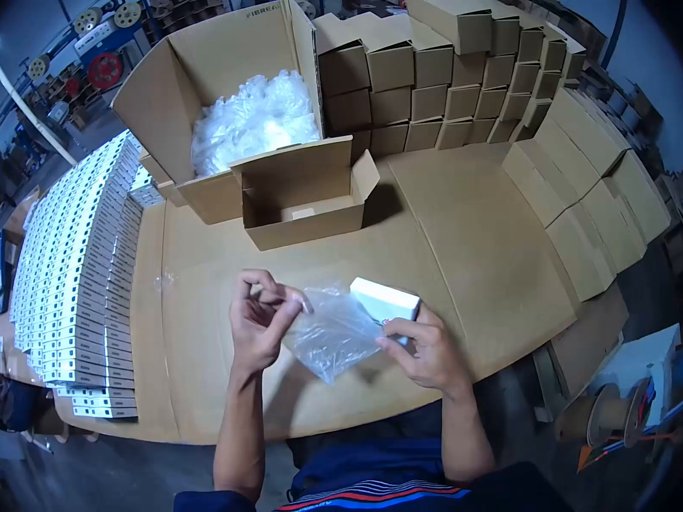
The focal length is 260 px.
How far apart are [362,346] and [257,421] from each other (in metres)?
0.191

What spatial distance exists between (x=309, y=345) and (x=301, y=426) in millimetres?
223

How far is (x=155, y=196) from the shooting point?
1.869 feet

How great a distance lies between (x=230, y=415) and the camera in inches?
11.30

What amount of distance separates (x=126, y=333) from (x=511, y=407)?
163.8cm

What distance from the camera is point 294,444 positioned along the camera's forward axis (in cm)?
44.3

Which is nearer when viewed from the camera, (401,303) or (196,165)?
(401,303)

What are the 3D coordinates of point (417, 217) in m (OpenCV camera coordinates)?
(0.167, -0.083, 0.553)

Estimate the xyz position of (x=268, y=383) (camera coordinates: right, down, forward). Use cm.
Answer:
(-12.7, 22.7, 41.7)

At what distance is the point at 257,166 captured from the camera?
427 millimetres

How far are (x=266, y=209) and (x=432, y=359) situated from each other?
440 millimetres

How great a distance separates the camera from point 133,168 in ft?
1.757

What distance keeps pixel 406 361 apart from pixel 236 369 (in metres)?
0.208

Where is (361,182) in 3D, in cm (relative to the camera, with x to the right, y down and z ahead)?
(3.6, -13.2, 46.1)

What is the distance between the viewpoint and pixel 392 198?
1.886ft

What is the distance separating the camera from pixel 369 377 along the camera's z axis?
1.402ft

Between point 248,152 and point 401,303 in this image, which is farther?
point 248,152

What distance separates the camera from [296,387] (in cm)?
42.1

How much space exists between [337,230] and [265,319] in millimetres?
256

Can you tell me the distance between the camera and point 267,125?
1.617ft
